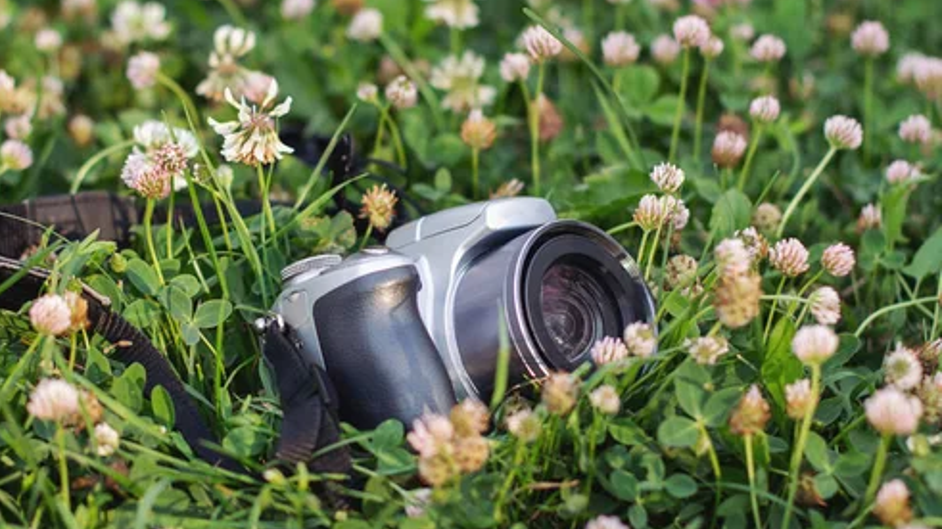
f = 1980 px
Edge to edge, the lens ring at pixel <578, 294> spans 5 cm.
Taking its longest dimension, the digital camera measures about 11 cm.
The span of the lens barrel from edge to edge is 7 cm.
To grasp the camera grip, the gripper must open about 4 cm.
